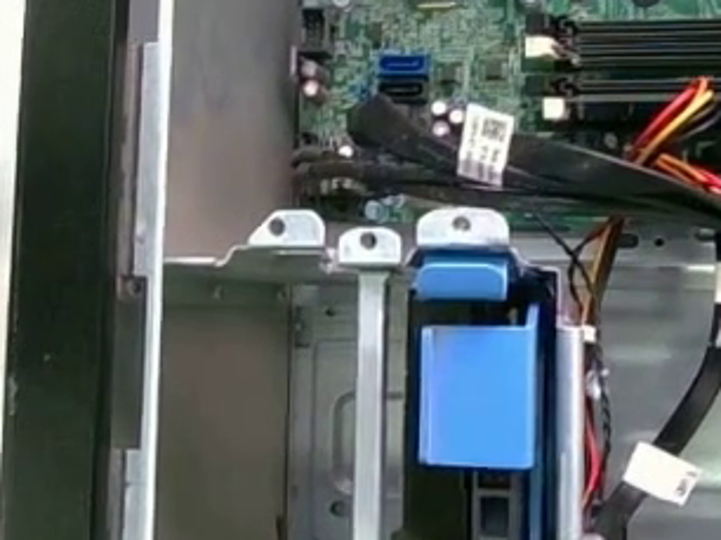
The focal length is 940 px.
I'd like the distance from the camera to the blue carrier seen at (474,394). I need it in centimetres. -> 17.3 cm.
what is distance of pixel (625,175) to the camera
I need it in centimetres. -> 23.4 cm.
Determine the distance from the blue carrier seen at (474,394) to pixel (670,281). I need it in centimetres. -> 16.5 cm.
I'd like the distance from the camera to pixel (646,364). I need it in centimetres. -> 31.5 cm.
